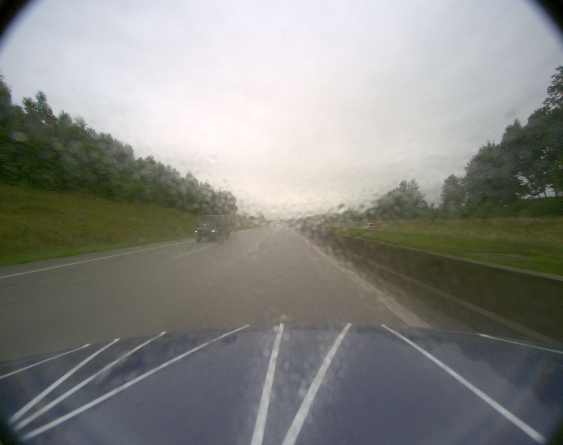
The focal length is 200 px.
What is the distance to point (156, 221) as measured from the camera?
1162 inches

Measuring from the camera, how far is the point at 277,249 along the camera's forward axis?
11.9 m

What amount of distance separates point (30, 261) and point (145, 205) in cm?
3013

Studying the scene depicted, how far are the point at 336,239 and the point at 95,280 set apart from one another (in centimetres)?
952

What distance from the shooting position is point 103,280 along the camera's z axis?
248 inches

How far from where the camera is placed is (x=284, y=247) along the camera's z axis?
12994mm

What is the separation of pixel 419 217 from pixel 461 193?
11.0 metres

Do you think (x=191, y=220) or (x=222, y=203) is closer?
(x=191, y=220)

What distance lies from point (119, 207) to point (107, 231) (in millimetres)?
11706

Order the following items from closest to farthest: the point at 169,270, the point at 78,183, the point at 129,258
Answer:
the point at 169,270, the point at 129,258, the point at 78,183

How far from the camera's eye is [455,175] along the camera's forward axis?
175ft

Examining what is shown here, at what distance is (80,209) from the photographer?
21.5 m

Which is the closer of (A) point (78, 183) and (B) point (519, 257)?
(B) point (519, 257)

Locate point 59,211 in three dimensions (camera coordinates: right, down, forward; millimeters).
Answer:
(-20334, -1174, 18004)

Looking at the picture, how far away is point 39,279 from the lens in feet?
21.6

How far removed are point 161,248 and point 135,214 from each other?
60.1 ft

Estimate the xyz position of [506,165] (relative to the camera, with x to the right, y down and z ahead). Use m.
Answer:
(47.05, -12.35, 41.50)

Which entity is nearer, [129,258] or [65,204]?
[129,258]

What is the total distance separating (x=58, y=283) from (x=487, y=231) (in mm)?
37729

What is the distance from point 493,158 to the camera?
4204 cm

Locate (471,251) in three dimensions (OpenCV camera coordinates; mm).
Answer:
(4830, 670, 5048)

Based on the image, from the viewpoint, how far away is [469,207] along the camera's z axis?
43.2 m

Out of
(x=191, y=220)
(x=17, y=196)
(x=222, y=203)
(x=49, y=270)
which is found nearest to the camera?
(x=49, y=270)
